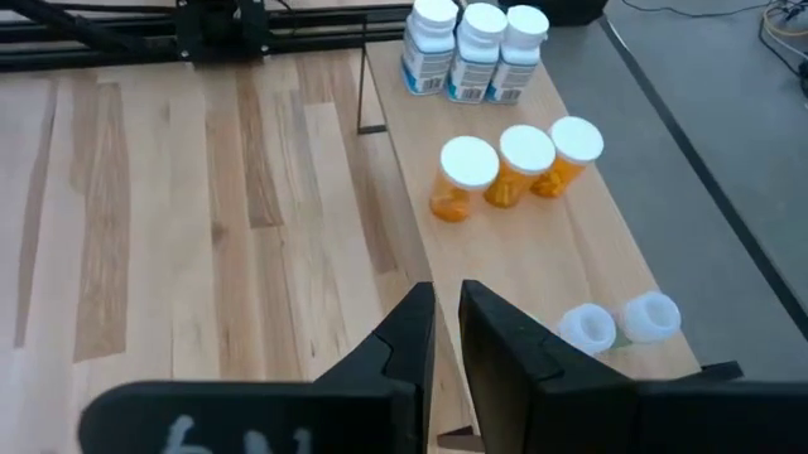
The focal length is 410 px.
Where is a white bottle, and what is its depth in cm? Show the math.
Position in the image: (484, 23)
Endpoints: (458, 49), (498, 59)
Apparent span = √((498 − 458)² + (59 − 49)²) = 41 px
Physical span ≈ 3.9 cm
Distance = focal length × physical span ÷ apparent span = 410 × 3.9 ÷ 41 = 39.0 cm
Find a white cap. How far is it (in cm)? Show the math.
Position in the image: (470, 162)
Endpoints: (441, 163), (498, 163)
Apparent span = 498 − 441 = 57 px
Physical span ≈ 4.4 cm
Distance = focal length × physical span ÷ apparent span = 410 × 4.4 ÷ 57 = 31.6 cm
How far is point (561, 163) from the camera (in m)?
0.341
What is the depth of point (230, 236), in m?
0.484
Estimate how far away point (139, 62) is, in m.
0.576
